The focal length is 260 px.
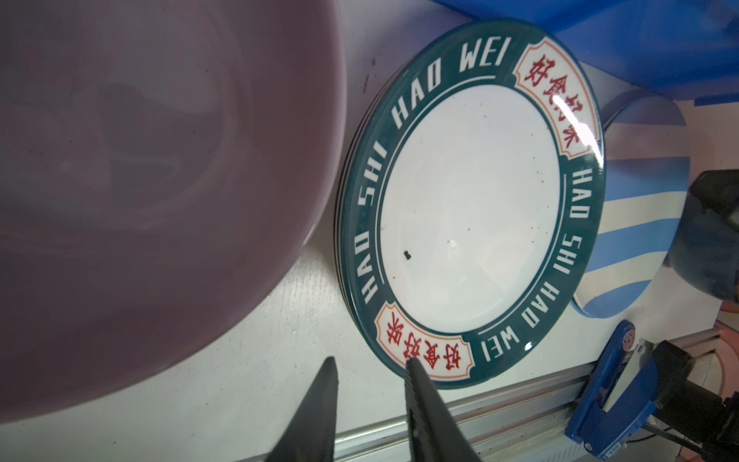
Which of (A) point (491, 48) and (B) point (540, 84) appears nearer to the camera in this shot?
(A) point (491, 48)

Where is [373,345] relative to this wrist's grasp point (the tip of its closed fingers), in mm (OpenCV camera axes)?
(2, 7, 40)

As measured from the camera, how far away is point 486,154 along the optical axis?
16.5 cm

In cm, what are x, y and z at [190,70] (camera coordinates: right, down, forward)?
(-7.7, -6.2, 11.0)

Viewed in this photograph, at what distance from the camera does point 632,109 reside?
22.5 cm

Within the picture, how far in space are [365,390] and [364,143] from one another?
0.526 feet

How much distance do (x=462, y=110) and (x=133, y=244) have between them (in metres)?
0.169

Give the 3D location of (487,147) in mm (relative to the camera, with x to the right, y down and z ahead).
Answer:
(74, -47, 164)

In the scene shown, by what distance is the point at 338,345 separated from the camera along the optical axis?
0.168 meters

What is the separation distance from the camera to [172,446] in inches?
5.47

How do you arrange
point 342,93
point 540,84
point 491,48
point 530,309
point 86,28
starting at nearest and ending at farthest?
1. point 342,93
2. point 86,28
3. point 491,48
4. point 540,84
5. point 530,309

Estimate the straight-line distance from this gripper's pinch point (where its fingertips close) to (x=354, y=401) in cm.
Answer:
10.9

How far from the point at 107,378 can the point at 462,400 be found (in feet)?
0.806

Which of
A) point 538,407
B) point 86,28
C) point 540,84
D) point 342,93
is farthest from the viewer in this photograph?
point 538,407

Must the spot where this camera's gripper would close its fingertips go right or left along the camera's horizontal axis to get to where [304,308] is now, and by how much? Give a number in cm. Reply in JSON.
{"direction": "left", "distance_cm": 3.9}

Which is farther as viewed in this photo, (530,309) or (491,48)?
(530,309)

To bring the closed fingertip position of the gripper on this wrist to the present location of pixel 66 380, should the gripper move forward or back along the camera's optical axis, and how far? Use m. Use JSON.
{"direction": "back", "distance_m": 0.031}

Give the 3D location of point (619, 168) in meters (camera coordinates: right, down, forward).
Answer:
(0.234, -0.051, 0.244)

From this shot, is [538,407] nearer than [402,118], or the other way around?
[402,118]

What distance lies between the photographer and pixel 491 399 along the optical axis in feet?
0.809

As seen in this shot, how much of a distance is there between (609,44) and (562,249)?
5.12 inches

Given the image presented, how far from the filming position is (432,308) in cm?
17.0

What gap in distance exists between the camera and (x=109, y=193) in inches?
4.24

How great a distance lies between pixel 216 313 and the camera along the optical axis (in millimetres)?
75

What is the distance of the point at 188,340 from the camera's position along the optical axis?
0.071 m

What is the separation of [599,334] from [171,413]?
1.357 feet

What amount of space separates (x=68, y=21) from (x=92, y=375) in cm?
11.6
